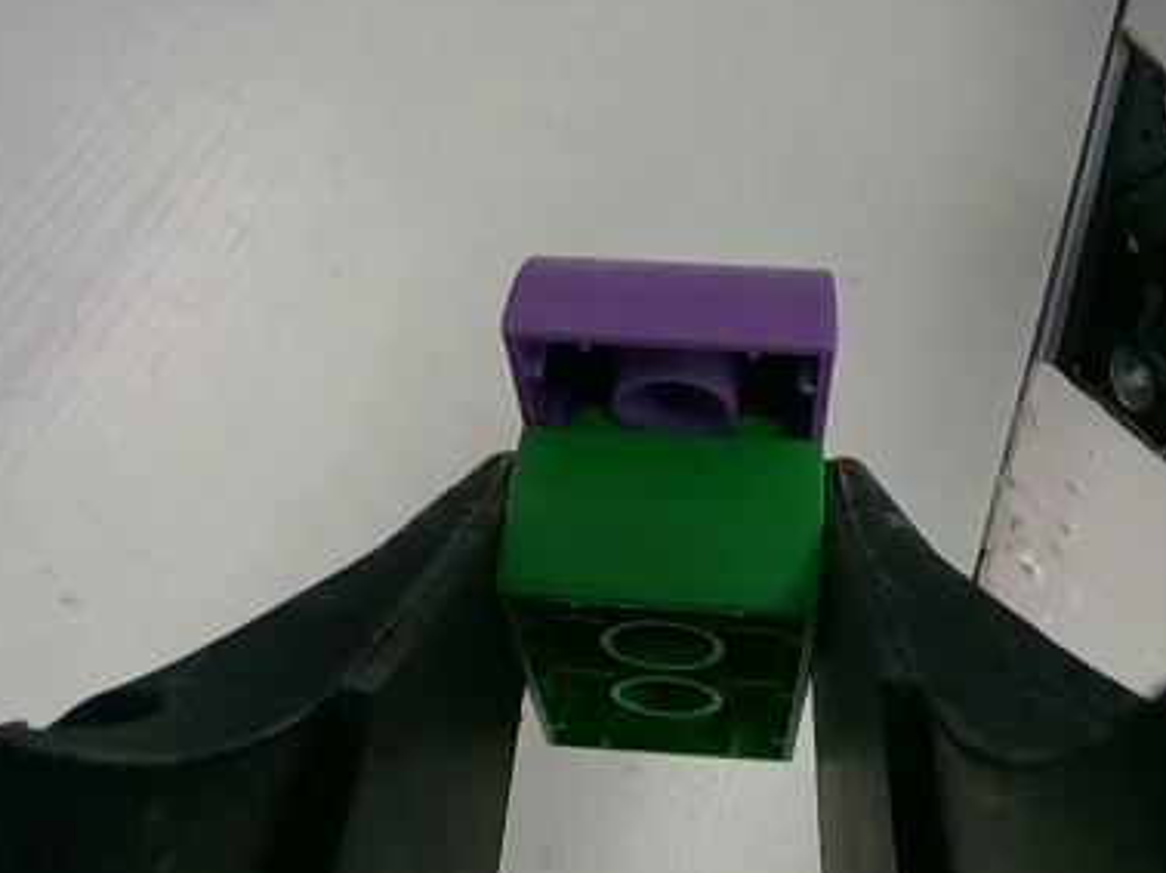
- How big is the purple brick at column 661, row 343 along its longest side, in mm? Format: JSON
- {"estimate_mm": 30}
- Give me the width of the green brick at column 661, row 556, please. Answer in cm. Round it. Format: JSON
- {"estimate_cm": 3}
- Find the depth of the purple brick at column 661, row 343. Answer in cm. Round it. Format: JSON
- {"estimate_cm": 11}
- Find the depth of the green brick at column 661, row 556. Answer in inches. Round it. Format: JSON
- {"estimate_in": 5}
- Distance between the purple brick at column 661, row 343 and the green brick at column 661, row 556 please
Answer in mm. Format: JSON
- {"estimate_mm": 21}
